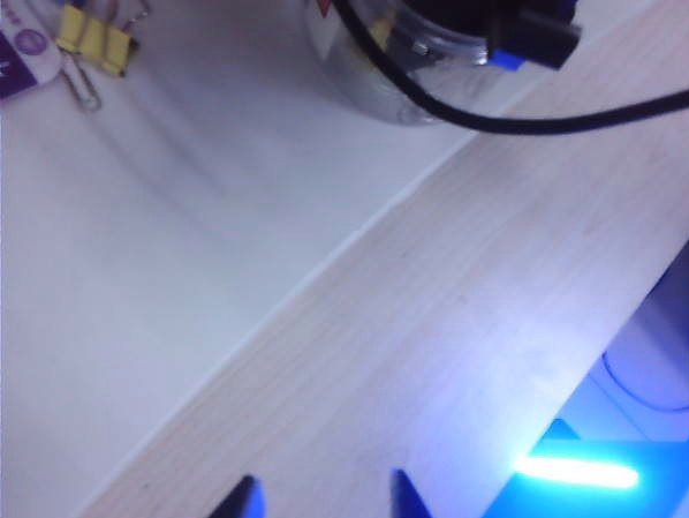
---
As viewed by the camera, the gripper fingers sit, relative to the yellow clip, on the right.
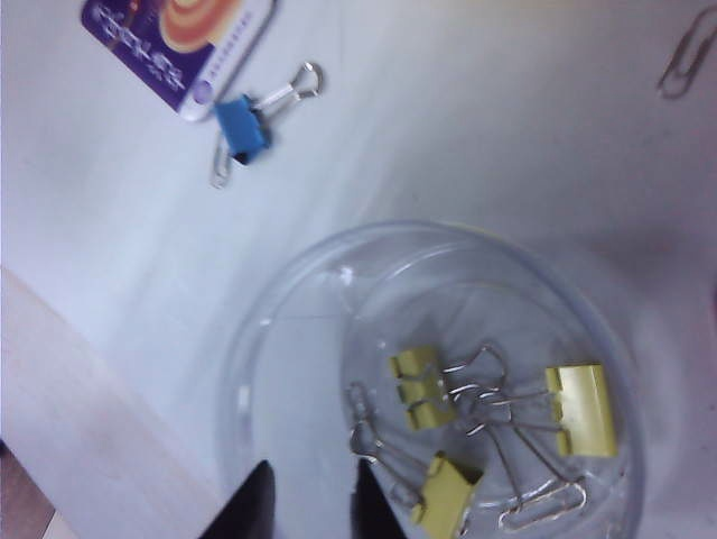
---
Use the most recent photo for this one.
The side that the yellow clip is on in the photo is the right.
